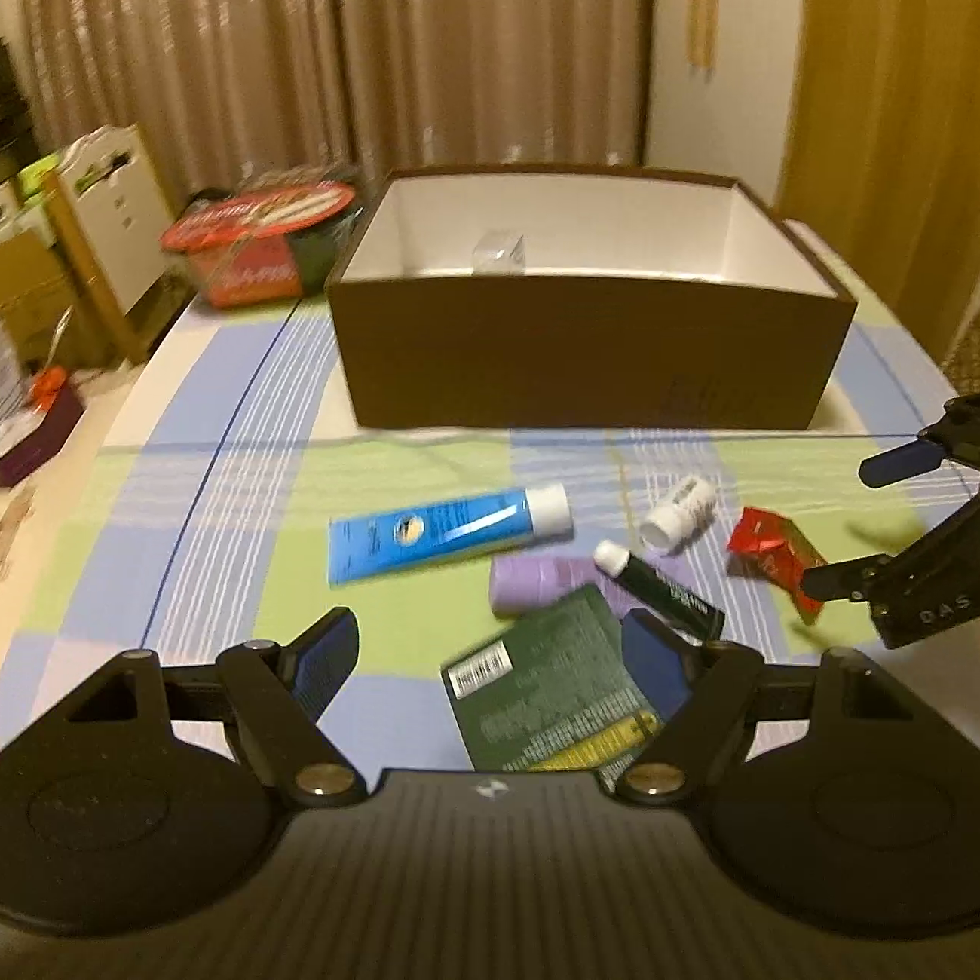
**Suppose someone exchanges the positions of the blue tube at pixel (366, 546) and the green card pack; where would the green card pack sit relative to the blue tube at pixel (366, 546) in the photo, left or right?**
left

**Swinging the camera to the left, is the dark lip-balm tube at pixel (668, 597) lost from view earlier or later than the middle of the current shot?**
earlier

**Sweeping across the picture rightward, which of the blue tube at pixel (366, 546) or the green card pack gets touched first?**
the blue tube

